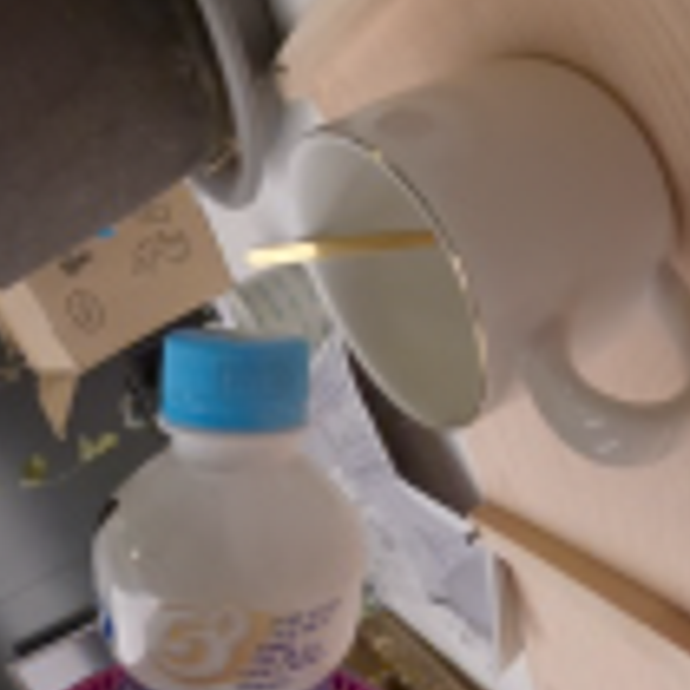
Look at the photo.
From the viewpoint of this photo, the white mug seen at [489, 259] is four inches away.
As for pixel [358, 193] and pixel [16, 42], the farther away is pixel [16, 42].
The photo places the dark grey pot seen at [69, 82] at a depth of nine inches.
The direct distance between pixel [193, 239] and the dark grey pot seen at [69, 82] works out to sixteen inches.
